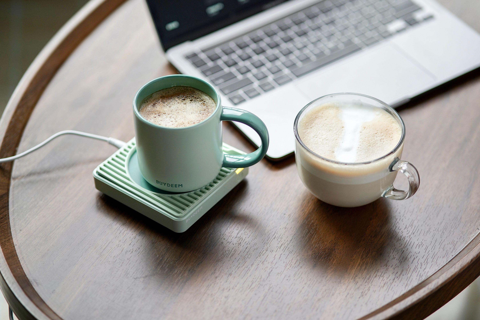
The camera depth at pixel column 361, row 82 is 78 cm.
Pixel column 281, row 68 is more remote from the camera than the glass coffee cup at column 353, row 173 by 21 cm.
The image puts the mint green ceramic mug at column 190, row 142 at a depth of 59 cm.
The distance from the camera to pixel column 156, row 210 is 62 cm.
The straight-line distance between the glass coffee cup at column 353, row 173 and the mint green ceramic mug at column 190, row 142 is 15 cm.
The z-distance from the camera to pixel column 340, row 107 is 65 cm.
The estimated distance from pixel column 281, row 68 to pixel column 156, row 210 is 27 cm.
